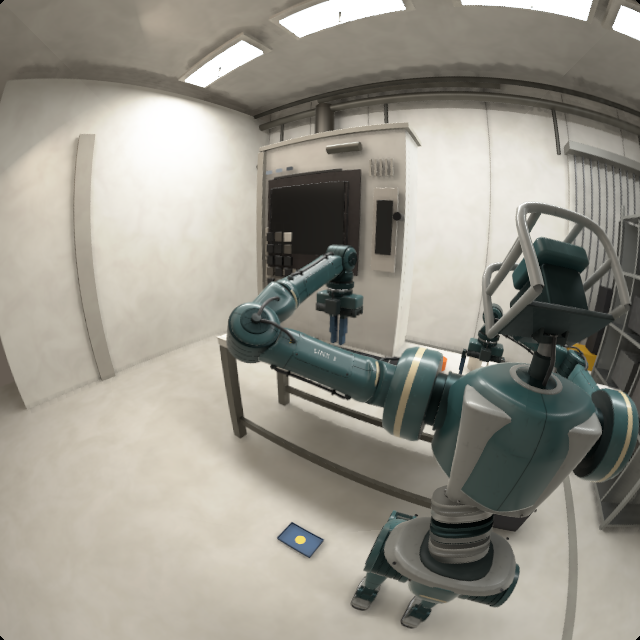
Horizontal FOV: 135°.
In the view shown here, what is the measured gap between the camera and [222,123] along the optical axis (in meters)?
2.869

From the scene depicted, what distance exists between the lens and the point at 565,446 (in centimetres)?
23.3

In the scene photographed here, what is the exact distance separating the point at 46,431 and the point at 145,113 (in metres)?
3.374

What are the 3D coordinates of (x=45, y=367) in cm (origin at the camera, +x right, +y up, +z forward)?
(-274.5, -47.5, 167.9)

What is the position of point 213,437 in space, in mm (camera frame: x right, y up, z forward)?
(-782, -863, 1757)

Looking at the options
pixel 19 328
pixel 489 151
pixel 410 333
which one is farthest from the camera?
pixel 410 333

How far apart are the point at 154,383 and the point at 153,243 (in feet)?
5.099

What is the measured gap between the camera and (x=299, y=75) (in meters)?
2.355

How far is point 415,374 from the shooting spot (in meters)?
0.421

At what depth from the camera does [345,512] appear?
4.024 ft

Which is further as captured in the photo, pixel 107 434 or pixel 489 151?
pixel 489 151

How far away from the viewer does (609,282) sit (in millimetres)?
1713

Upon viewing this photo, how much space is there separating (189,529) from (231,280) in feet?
10.715

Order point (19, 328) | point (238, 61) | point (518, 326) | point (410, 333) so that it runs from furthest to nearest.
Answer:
point (410, 333), point (238, 61), point (19, 328), point (518, 326)

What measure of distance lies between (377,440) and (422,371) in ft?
5.286

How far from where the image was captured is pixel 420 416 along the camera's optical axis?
15.75 inches

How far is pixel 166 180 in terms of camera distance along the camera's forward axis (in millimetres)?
2512

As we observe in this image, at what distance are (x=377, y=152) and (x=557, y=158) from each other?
256.6 cm

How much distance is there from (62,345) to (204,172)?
2.651 meters

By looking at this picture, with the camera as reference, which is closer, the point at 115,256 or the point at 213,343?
the point at 115,256

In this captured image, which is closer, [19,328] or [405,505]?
[405,505]

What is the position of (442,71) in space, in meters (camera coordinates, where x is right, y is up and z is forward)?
(1.384, 2.808, 1.911)

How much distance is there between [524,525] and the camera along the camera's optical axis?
3.003 ft
